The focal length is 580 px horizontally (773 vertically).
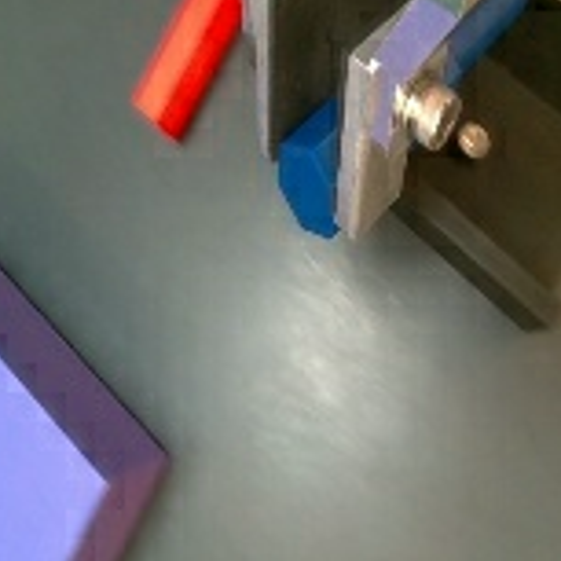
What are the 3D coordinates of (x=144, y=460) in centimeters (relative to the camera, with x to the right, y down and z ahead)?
(-5.4, 5.4, 23.0)

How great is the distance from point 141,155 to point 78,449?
0.351 ft

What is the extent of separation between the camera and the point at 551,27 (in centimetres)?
21.0

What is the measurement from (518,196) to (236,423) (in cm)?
13.2

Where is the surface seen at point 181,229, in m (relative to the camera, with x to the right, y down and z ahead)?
(-0.044, -0.017, 0.256)

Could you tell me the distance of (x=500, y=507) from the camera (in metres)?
0.215

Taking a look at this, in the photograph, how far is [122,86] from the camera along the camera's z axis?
26.8 cm

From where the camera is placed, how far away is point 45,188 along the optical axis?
0.902 feet

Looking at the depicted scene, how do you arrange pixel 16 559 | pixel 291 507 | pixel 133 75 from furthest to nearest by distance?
pixel 133 75, pixel 291 507, pixel 16 559

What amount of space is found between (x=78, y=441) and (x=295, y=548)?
0.091m

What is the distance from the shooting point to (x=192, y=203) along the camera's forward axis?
0.255 meters

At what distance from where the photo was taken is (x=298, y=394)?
9.35 inches

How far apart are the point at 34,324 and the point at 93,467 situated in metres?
0.076

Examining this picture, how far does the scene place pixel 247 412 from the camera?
0.243 meters

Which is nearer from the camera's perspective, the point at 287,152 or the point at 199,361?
the point at 287,152

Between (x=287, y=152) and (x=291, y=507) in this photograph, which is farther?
(x=291, y=507)

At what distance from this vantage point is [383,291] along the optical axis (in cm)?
23.2

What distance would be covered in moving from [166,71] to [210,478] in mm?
130

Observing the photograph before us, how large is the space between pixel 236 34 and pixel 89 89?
7.4 cm

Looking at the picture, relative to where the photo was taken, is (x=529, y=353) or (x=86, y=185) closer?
(x=529, y=353)

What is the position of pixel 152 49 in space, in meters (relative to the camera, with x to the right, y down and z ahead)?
(-0.059, -0.080, 0.266)

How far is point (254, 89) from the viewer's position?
0.250 meters

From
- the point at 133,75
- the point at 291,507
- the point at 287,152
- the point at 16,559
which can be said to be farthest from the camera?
the point at 133,75
